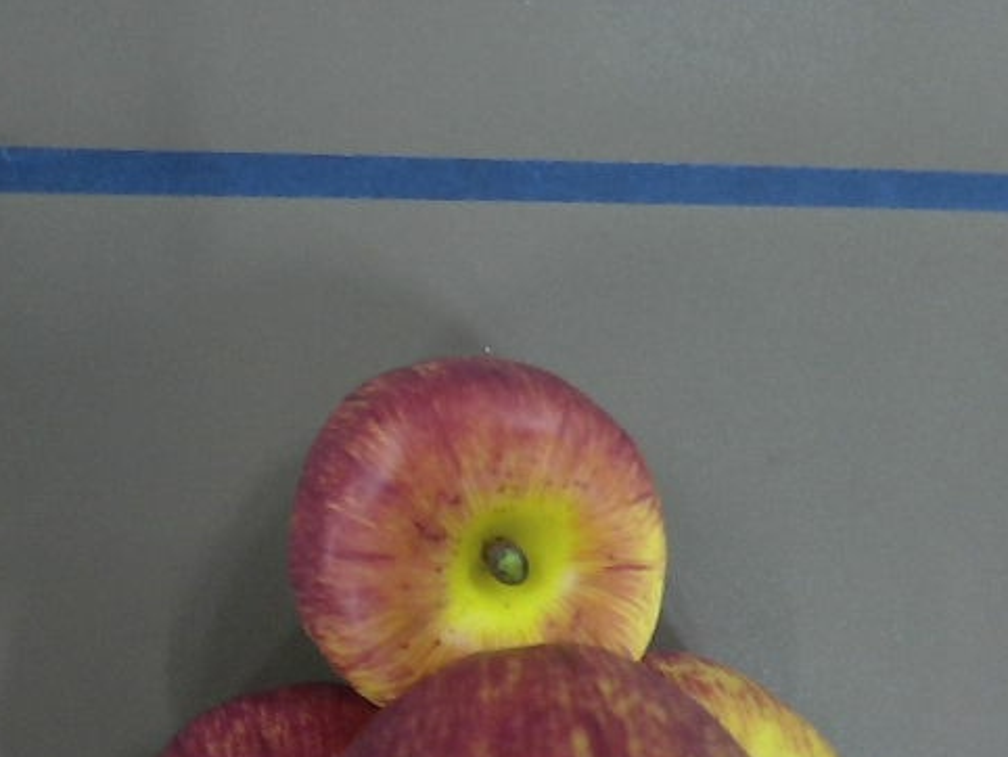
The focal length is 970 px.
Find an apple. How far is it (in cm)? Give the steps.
Pixel: (475, 509)
Endpoints: (291, 552), (653, 487)
Size in the image = sqrt((653 - 291)^2 + (552 - 487)^2) = 368 px
True size: about 6.4 cm
Distance from the camera = focal length * true size / size in the image = 970 * 6.4 / 368 = 16.9 cm
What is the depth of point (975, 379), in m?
0.243
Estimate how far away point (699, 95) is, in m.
0.228
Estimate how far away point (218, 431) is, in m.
0.209
